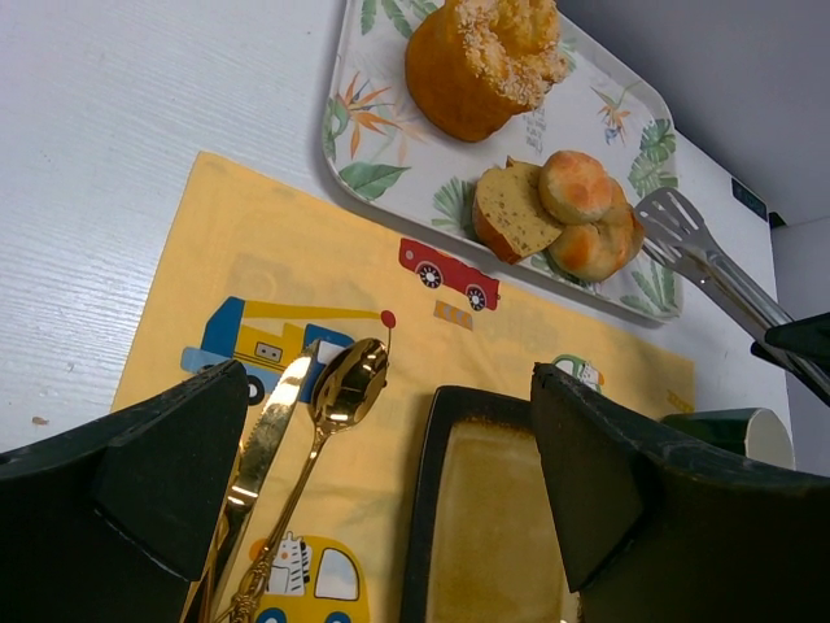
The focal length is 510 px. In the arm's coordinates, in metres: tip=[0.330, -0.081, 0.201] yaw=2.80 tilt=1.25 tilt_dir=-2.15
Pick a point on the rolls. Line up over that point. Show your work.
Rolls: pixel (579, 190)
Going straight down, the gripper lands at: (217, 419)
Offset right in the image ≈ 0.237 m
Offset up in the image ≈ 0.185 m
Image right, in the arm's axes = (cos(yaw), sin(yaw)) = (cos(2.80), sin(2.80)) = (-0.942, 0.335)
Image up, in the arm's axes = (-sin(yaw), cos(yaw)) = (-0.335, -0.942)
Move = offset right * image right + offset up * image up = 0.237 * (-0.942, 0.335) + 0.185 * (-0.335, -0.942) = (-0.285, -0.095) m
Goal = tip + move = (0.330, -0.081) + (-0.285, -0.095) = (0.045, -0.176) m
Distance to move = sqrt((-0.285)^2 + (-0.095)^2) = 0.300 m
Lined up to begin with (within 0.02 m)? 0.300 >= 0.02, so no
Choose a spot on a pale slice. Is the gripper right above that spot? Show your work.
Pale slice: pixel (510, 208)
Going straight down, the gripper lands at: (217, 419)
Offset right in the image ≈ 0.200 m
Offset up in the image ≈ 0.175 m
Image right, in the arm's axes = (cos(yaw), sin(yaw)) = (cos(2.80), sin(2.80)) = (-0.942, 0.335)
Image up, in the arm's axes = (-sin(yaw), cos(yaw)) = (-0.335, -0.942)
Move = offset right * image right + offset up * image up = 0.200 * (-0.942, 0.335) + 0.175 * (-0.335, -0.942) = (-0.247, -0.098) m
Goal = tip + move = (0.330, -0.081) + (-0.247, -0.098) = (0.083, -0.179) m
Distance to move = sqrt((-0.247)^2 + (-0.098)^2) = 0.266 m
Lined up (within 0.02 m)? 0.266 >= 0.02, so no
